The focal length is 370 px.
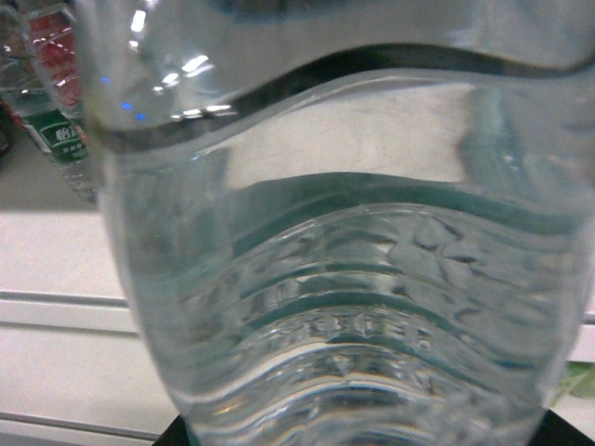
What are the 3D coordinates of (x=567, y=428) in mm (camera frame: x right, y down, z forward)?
(51, 38, 71)

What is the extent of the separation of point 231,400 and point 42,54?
32.9 cm

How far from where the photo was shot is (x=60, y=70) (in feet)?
0.954

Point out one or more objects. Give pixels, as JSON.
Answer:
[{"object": "clear ribbed plastic water bottle", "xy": [345, 278]}]

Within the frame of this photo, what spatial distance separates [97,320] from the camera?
34.1 centimetres

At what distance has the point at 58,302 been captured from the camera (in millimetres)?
345

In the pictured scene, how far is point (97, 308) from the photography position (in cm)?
33.1

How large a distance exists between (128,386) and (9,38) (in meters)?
0.451

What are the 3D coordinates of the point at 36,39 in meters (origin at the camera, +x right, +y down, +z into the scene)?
(-0.206, -0.147, 0.283)

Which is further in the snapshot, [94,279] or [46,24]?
[94,279]

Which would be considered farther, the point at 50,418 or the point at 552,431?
the point at 50,418

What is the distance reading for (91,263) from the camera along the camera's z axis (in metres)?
0.363

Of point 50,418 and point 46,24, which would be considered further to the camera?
point 50,418

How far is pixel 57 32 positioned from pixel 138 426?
0.476 m

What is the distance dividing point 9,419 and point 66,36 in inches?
22.24

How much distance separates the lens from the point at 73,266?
0.363 m

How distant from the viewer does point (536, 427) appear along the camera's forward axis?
0.235ft

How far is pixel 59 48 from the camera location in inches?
11.20
